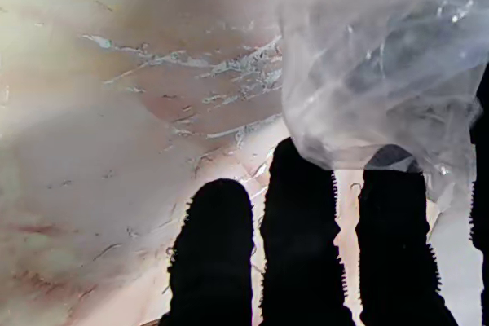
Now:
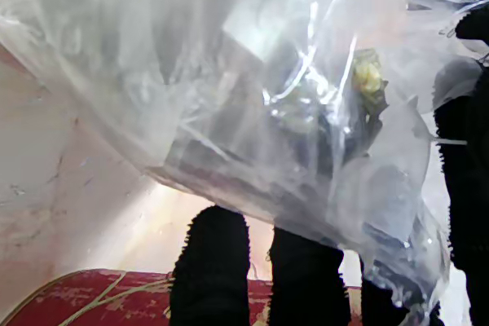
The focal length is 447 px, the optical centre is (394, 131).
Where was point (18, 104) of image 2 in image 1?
[151, 150]
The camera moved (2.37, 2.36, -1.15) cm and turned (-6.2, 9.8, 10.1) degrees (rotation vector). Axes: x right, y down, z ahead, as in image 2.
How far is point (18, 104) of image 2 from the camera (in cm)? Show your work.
Match in image 1: (151, 150)
Lens distortion: too large to triangulate
Estimated depth ≈ 20.6 cm
